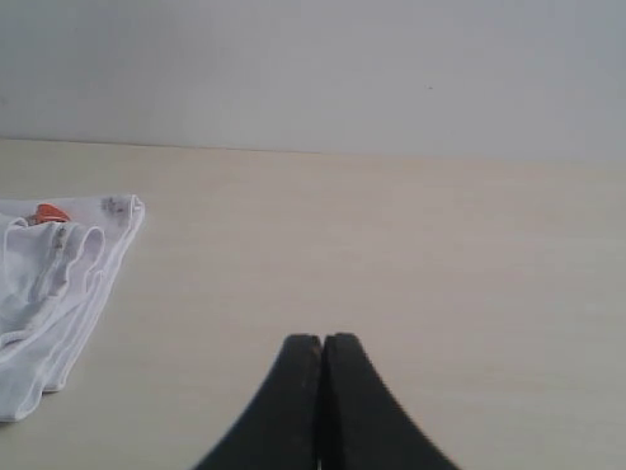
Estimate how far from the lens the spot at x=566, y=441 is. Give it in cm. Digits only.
35.7
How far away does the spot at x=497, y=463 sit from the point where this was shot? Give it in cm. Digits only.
34.3
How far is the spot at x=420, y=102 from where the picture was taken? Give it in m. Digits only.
0.629
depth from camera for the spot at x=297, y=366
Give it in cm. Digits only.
10.1
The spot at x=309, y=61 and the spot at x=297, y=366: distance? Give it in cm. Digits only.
54.0
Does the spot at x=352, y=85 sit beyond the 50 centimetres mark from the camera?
yes
